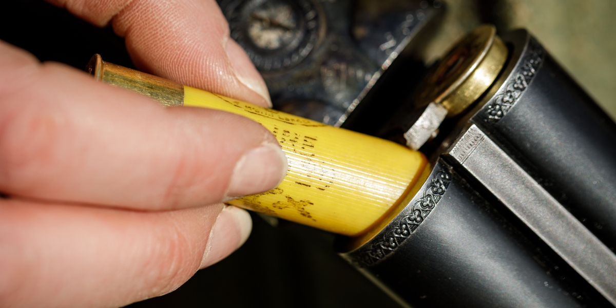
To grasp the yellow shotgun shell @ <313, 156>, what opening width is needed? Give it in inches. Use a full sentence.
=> The real width of the yellow shotgun shell @ <313, 156> is roughly 0.7 inches.
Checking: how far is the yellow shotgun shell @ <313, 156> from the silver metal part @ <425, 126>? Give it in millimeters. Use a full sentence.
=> The Euclidean distance from the yellow shotgun shell @ <313, 156> to the silver metal part @ <425, 126> measures 23 millimeters.
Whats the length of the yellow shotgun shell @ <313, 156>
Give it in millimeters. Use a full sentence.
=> Lengthwise, the yellow shotgun shell @ <313, 156> comes in at around 56 millimeters.
